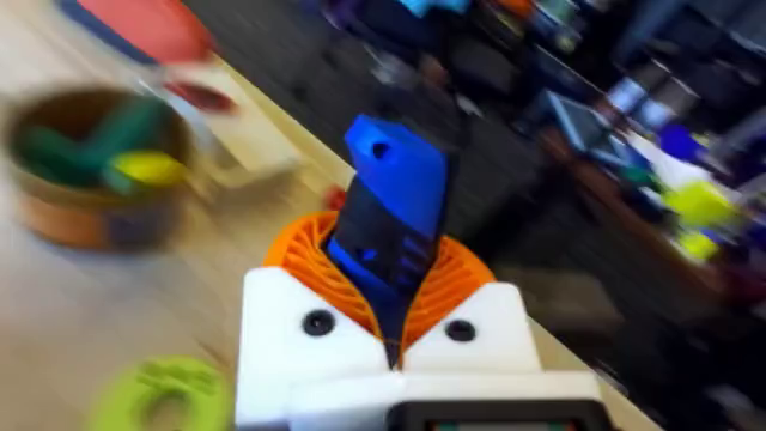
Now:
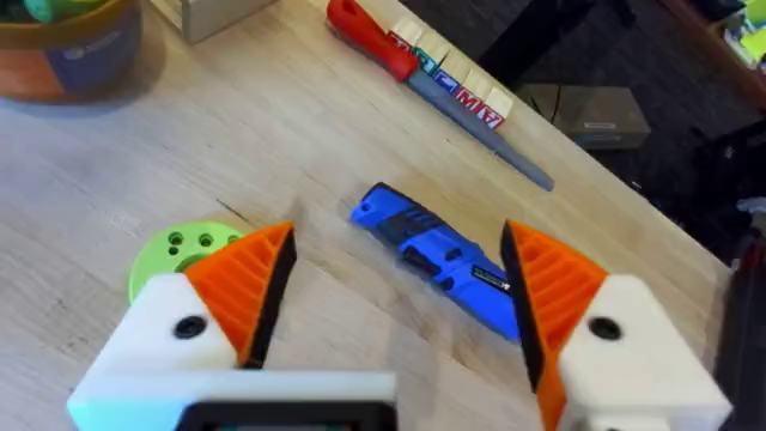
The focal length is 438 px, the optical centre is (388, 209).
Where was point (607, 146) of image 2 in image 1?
[580, 330]
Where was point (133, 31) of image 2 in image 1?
[174, 205]
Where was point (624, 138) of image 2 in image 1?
[595, 322]
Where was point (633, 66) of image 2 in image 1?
[598, 256]
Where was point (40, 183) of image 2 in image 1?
[63, 318]
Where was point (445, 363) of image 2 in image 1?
out of view
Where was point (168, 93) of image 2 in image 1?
[186, 252]
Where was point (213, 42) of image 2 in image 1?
[230, 215]
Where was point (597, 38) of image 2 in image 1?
[563, 230]
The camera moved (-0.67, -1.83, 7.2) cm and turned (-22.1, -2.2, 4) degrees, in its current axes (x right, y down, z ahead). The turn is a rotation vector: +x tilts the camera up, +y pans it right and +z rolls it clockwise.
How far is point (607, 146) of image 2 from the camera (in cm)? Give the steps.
Match in image 1: (580, 330)
Lens distortion: small
Corrected for the turn = (580, 330) rotated by (22.1, 2.2, -4) degrees = (598, 144)
Disparity in x = 598 - 607 = -9 px, too small to triangulate
Depth ~ 198.6 cm
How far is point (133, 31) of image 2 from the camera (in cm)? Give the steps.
Match in image 1: (174, 205)
Lens distortion: small
Corrected for the turn = (174, 205) rotated by (22.1, 2.2, -4) degrees = (174, 44)
Disparity in x = 174 - 133 = 41 px
Pixels from centre = 174 - 388 = -214 px
Depth = (focal length * move right - pixels from centre * move ahead) / disparity = (438 * (-0.67) - (-214) * 7.2) / 41 = (-293.46 - (-1540.8)) / 41 = 1247.34 / 41 = 30.4 cm
